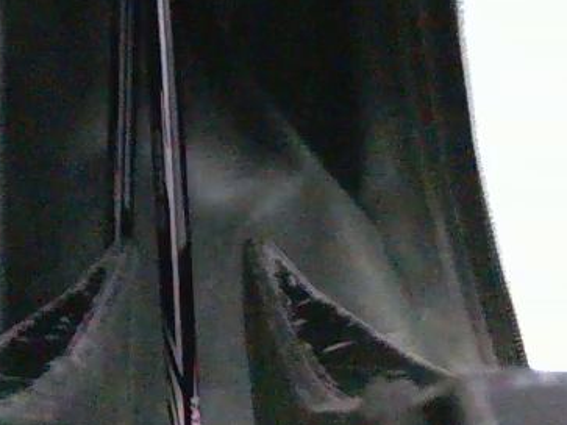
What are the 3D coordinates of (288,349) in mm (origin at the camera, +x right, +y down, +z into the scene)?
(0, 17, 88)

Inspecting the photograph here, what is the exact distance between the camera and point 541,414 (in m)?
0.035

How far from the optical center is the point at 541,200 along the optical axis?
0.781 ft

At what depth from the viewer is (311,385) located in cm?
7.4

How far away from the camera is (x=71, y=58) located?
0.181 m

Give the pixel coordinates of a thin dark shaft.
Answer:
(166, 171)

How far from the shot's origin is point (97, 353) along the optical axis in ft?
0.291

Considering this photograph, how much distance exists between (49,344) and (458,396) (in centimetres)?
6.2

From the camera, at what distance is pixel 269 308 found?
0.104 metres

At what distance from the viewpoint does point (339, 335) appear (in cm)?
9.2

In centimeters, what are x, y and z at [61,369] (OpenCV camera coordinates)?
(-2.6, 1.8, 7.7)

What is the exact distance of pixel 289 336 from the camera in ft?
0.301
